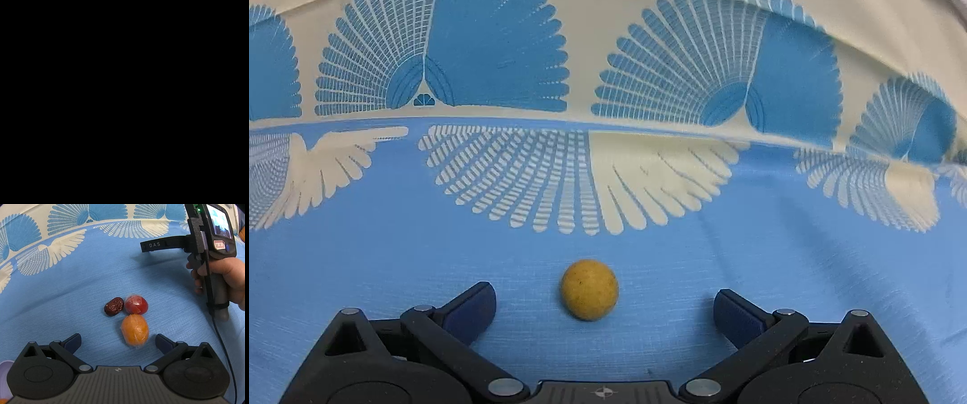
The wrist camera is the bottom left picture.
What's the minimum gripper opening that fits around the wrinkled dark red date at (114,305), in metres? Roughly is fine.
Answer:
Around 0.02 m
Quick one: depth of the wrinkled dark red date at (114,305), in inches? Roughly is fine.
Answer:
Around 6 in
